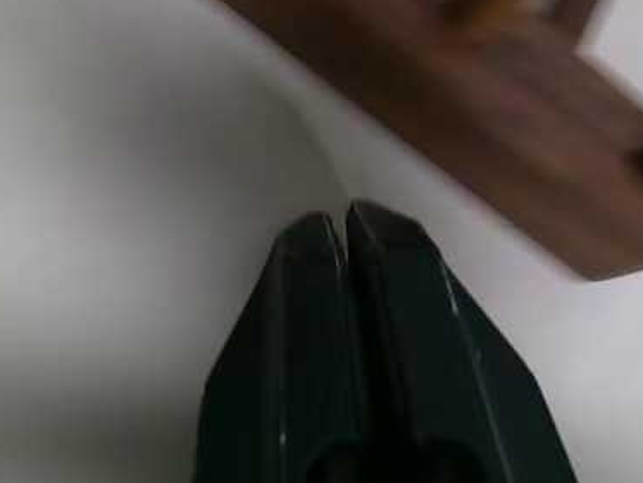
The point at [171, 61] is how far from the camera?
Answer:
101 mm
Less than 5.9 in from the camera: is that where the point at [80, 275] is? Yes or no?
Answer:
yes
